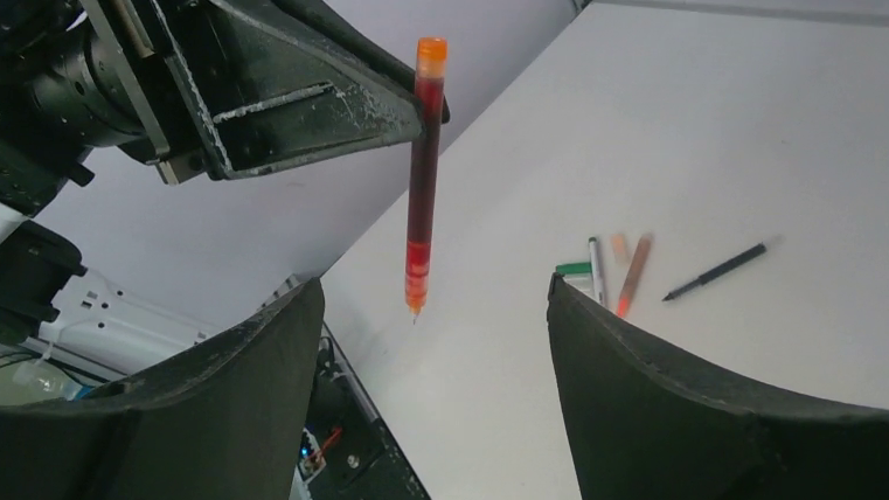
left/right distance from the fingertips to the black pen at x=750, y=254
29.7 cm right
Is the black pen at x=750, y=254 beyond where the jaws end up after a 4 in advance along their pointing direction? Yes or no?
yes
